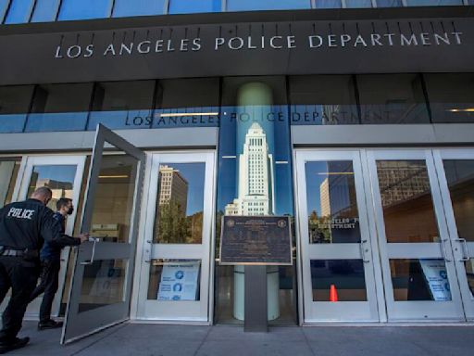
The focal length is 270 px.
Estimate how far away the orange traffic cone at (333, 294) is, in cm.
392.6
